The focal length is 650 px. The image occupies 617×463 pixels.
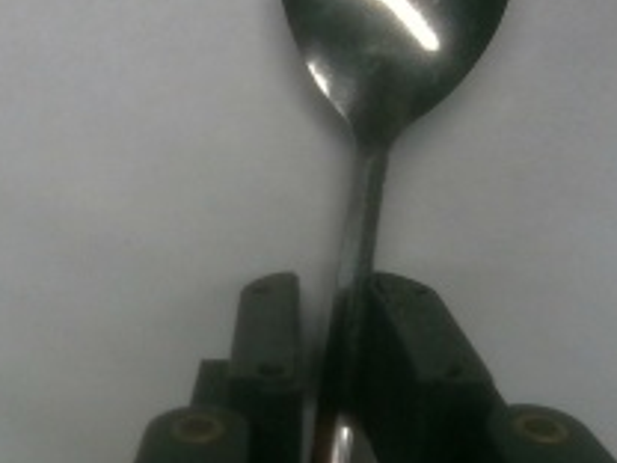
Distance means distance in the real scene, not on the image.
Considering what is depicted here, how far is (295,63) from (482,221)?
0.04m

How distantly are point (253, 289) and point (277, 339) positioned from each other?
0.089 ft

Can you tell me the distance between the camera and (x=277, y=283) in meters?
0.10

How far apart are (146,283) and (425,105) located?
5.5 cm

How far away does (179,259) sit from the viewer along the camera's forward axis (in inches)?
4.34

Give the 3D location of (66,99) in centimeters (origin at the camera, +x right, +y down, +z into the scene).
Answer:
(-4.1, -2.2, 10.9)

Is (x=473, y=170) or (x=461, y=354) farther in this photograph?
(x=473, y=170)

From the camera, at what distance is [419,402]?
69mm

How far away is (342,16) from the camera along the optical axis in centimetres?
8.6

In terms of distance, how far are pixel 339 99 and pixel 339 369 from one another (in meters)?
0.04

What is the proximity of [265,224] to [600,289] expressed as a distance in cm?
5.9

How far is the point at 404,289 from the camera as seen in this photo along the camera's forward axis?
0.09 meters

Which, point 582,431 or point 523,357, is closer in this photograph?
point 582,431

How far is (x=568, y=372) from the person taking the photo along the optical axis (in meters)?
0.11

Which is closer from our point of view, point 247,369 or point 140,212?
point 247,369

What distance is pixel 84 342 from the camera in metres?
0.11

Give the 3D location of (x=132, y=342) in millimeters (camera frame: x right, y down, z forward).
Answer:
(-31, 19, 110)

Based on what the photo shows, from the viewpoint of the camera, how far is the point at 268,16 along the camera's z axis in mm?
110

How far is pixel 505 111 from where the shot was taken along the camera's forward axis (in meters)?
0.11

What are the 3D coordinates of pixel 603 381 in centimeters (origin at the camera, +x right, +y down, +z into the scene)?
(5.2, 2.7, 11.5)
